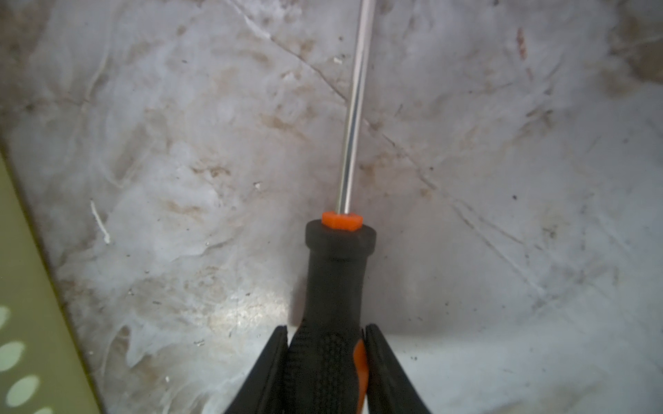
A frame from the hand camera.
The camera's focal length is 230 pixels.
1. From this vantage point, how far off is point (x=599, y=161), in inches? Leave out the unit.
3.3
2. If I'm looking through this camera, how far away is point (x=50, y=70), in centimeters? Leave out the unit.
9.2
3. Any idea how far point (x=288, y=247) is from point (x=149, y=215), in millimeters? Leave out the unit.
61
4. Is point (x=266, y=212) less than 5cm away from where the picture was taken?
no
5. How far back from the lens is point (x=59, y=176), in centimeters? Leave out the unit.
10.0
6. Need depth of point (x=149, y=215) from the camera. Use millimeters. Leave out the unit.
100
